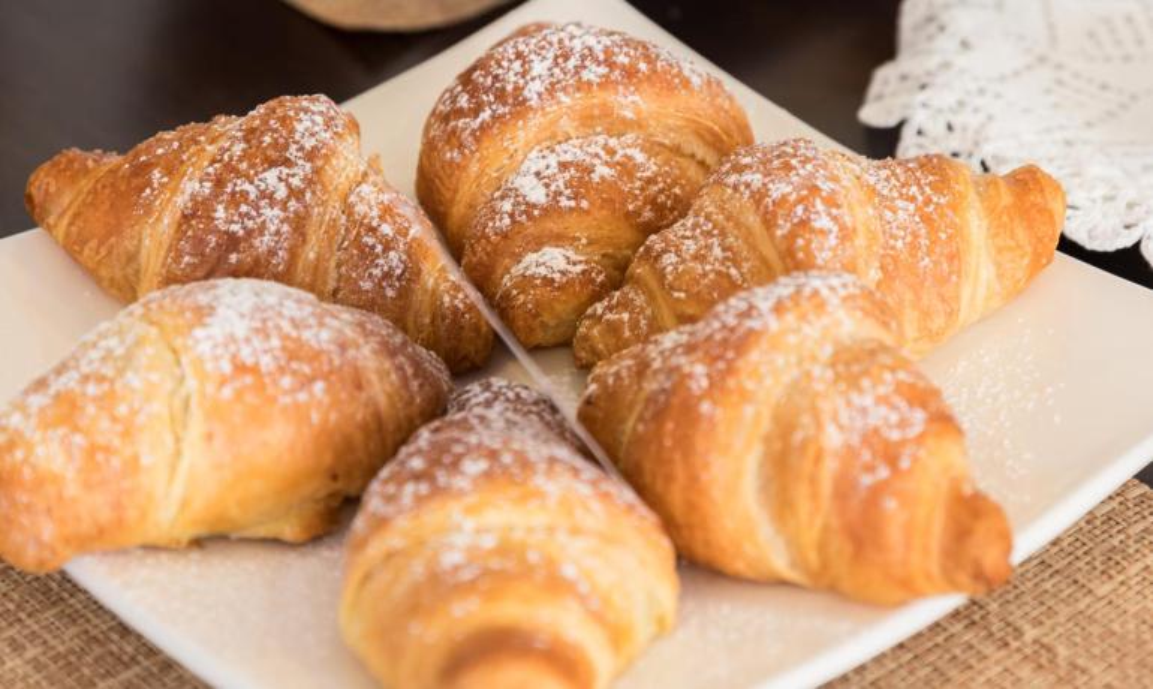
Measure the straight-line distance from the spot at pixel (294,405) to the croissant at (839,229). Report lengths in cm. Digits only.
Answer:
13.5
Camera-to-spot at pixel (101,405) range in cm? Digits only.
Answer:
47.1
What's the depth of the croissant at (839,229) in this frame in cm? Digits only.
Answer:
51.4
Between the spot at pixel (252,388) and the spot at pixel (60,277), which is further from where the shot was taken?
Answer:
spot at pixel (60,277)
